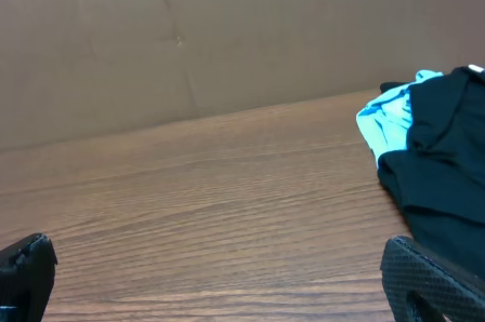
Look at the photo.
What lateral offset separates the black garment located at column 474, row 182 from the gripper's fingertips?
right: 23.0 centimeters
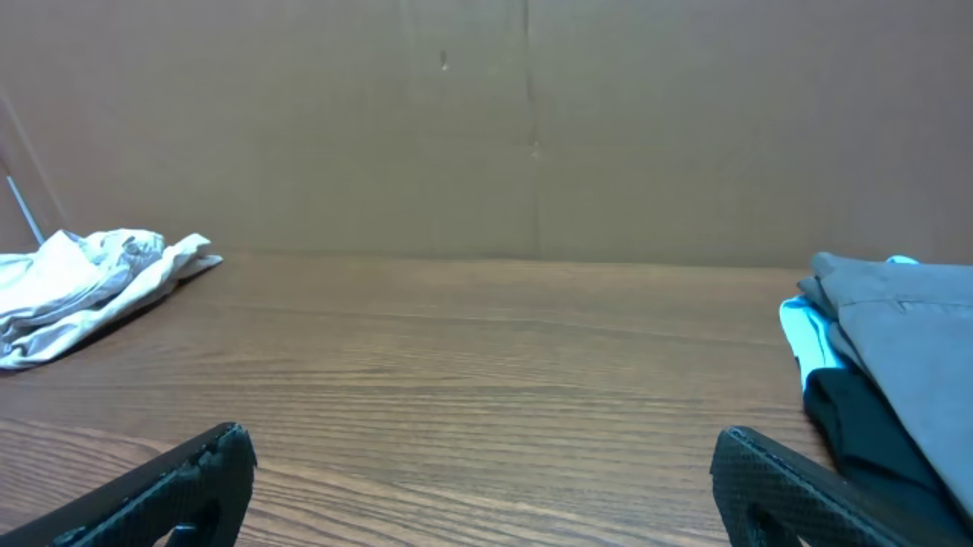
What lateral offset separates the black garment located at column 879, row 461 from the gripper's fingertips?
right: 22.6 centimeters
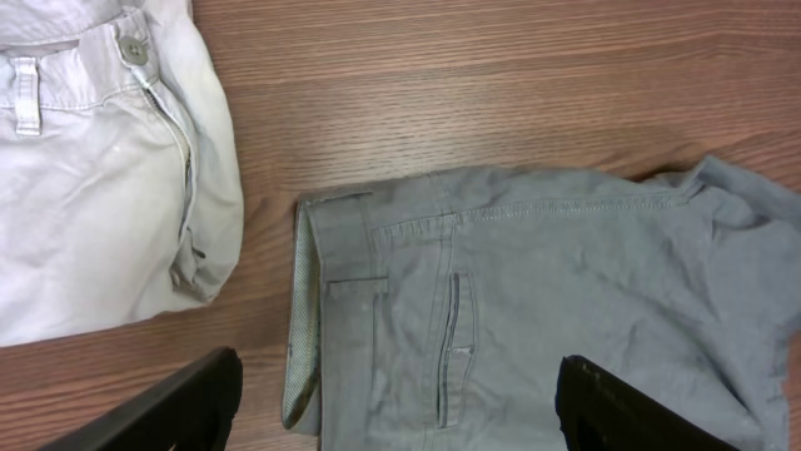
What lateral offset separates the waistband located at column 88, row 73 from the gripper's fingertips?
left: 20.8 centimeters
